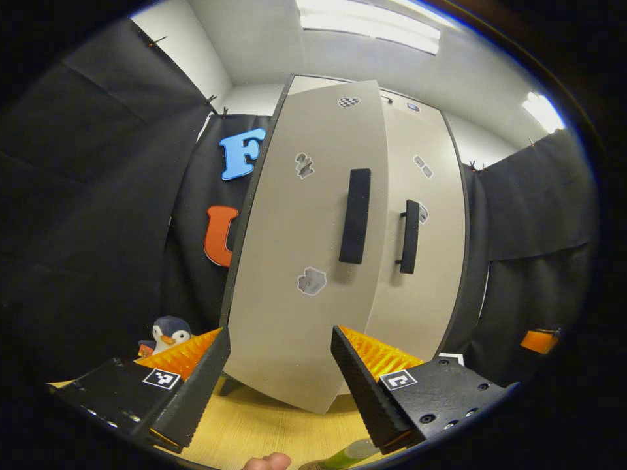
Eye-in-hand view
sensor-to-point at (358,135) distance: 34.5 cm
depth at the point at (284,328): 31.0 cm
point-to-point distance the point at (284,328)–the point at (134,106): 94.3 cm
